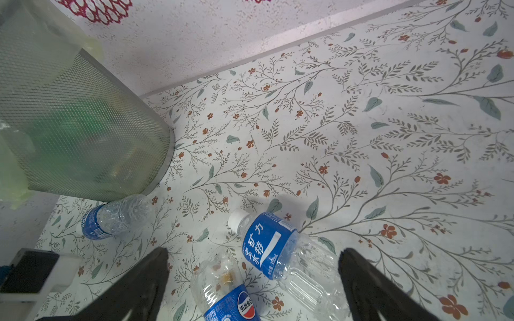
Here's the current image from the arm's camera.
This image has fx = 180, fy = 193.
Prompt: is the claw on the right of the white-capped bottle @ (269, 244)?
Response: no

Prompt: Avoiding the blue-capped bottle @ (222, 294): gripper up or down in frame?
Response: up

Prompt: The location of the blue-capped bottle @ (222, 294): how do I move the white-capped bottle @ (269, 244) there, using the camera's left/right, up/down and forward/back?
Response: left by 2.2 in; down by 2.6 in; forward by 0.7 in

